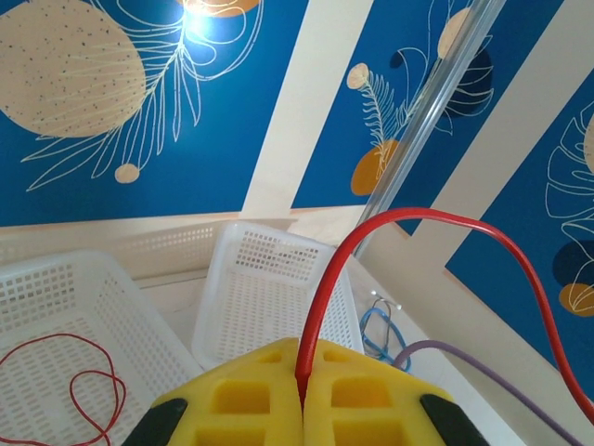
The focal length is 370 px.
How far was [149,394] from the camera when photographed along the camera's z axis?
0.501 meters

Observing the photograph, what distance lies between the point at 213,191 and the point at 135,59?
26.3 cm

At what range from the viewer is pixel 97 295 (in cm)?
56.5

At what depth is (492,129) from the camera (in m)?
0.748

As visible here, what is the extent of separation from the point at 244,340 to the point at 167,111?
39.7cm

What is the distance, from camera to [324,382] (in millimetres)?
70

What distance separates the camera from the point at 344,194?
2.939 feet

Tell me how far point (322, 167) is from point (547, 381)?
610 millimetres

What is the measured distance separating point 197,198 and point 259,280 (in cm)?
22.6

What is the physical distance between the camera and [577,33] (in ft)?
2.061

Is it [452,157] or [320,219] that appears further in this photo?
[320,219]

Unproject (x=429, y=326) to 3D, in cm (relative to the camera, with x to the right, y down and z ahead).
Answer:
(32.2, 25.4, 88.9)

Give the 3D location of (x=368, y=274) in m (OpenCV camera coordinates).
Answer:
(0.184, 0.134, 0.942)

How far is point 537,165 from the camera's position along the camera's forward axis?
27.16 inches

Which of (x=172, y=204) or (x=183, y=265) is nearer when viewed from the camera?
(x=172, y=204)

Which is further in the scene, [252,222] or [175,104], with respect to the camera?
[252,222]

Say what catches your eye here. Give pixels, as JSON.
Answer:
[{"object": "red cable", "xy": [365, 226]}]

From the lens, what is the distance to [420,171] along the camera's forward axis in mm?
883
